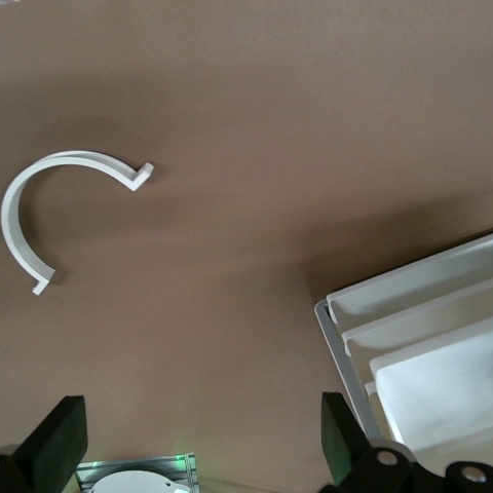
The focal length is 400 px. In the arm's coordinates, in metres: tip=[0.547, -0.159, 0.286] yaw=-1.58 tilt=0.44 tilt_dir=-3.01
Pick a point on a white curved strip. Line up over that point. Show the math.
White curved strip: at (133, 179)
Where the gripper would land: (200, 172)
Gap right in the picture ~ -0.066 m
Gap up in the picture ~ 0.001 m
Picture right, in the arm's axes = (cos(yaw), sin(yaw)) = (cos(-1.58), sin(-1.58)) = (-0.009, -1.000)
Picture up, in the arm's axes = (-sin(yaw), cos(yaw)) = (1.000, -0.009)
Move = gap right * picture right + gap up * picture up = -0.066 * (-0.009, -1.000) + 0.001 * (1.000, -0.009) = (0.002, 0.066) m
Goal = tip + move = (0.547, -0.159) + (0.002, 0.066) = (0.549, -0.093) m
Distance to move = sqrt(0.002**2 + 0.066**2) = 0.066 m
Lined up before the move (within 0.02 m)? 0.066 >= 0.02, so no
